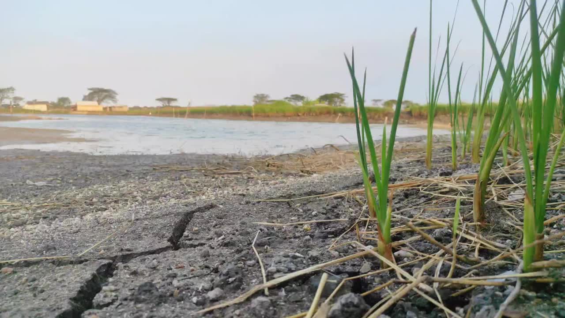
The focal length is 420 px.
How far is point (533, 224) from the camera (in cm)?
53.8
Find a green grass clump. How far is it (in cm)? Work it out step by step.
Pixel: (386, 155)
Opposite edges: (384, 257), (415, 29)
Size in the image = sqrt((415 - 384)^2 + (257 - 29)^2) = 230 px
Real size: about 36.0 cm
Distance = focal length * real size / size in the image = 420 * 36.0 / 230 = 65.7 cm
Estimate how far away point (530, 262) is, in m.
0.548
